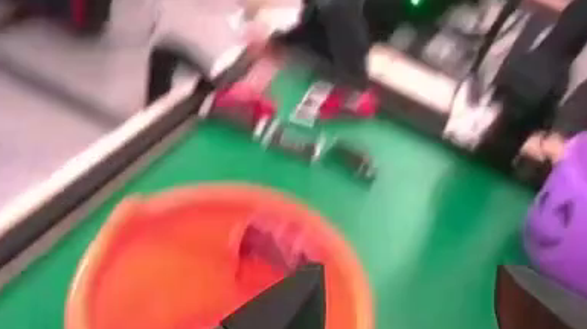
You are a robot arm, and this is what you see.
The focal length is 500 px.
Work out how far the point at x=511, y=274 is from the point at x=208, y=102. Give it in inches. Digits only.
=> 21.6
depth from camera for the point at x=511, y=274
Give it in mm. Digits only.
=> 92
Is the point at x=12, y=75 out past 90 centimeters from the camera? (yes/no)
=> Yes
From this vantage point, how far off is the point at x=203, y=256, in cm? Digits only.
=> 36.2
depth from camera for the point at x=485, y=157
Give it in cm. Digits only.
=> 67.6
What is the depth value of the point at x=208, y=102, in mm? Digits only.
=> 614
